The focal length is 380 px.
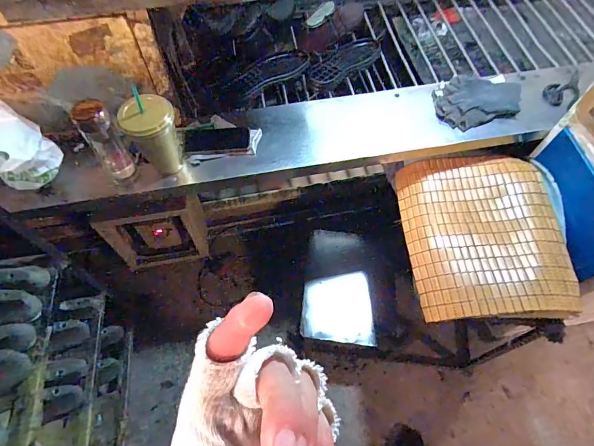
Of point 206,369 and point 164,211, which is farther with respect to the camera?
point 164,211

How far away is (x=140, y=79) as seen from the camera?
82.9cm

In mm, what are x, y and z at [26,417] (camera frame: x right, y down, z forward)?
(-520, 374, 729)

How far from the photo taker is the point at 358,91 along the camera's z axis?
113.5 centimetres

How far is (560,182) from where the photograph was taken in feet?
3.204

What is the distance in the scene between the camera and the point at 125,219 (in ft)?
3.390

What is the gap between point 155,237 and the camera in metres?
1.087

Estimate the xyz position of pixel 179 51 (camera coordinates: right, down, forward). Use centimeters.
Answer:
(-29.8, -43.3, 96.1)

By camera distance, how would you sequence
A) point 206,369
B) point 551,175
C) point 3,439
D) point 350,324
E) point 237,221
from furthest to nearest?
1. point 237,221
2. point 350,324
3. point 551,175
4. point 3,439
5. point 206,369

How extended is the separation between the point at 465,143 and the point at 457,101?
0.112 metres

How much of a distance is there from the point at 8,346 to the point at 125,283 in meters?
0.341

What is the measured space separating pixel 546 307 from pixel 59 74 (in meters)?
1.142

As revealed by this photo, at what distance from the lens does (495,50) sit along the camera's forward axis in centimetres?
122.1

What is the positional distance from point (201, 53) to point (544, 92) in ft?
3.115

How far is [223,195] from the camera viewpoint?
131.8cm

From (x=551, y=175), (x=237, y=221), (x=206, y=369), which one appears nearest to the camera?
(x=206, y=369)

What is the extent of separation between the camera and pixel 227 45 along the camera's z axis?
3.474 feet

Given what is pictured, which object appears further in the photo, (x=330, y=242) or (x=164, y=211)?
(x=330, y=242)

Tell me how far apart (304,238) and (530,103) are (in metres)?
0.848

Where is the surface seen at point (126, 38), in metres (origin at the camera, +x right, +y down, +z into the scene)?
(-0.340, -0.367, 0.756)

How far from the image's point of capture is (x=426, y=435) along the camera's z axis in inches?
48.64

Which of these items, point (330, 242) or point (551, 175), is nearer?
point (551, 175)

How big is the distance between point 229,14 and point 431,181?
71.9 centimetres
